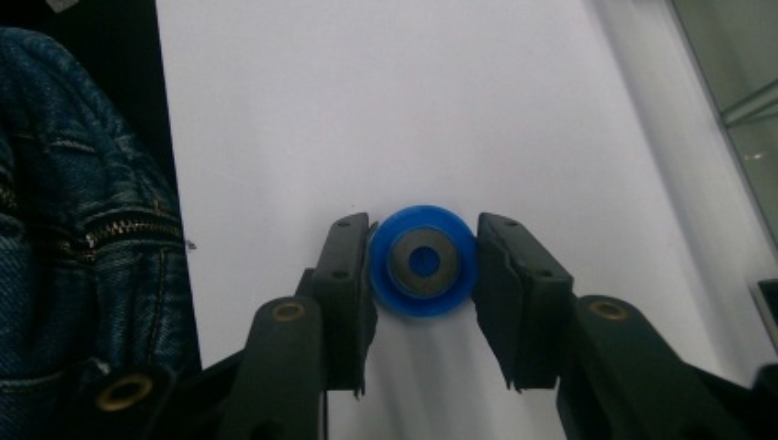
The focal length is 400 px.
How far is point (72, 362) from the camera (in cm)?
13.8
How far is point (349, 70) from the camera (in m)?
0.124
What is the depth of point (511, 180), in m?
0.116
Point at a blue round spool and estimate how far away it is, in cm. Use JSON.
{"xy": [417, 217], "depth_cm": 8.8}
